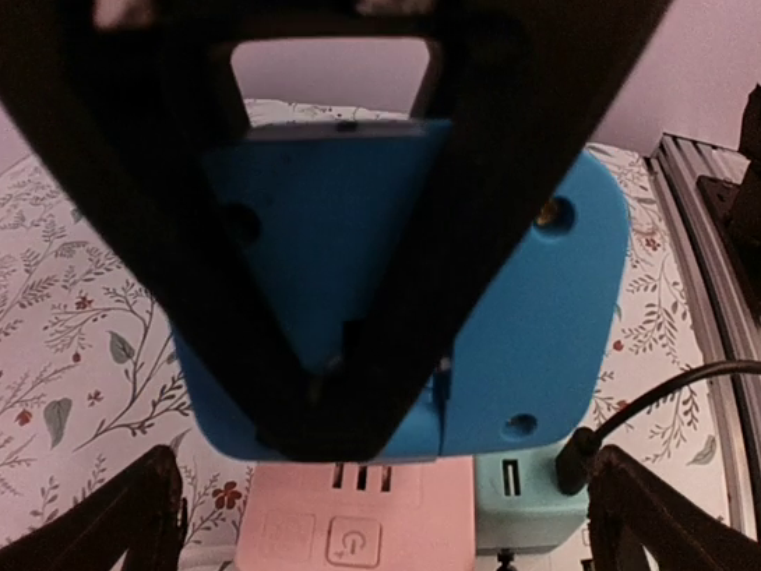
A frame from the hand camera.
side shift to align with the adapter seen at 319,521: left: 1.6 centimetres
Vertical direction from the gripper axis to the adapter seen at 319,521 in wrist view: down
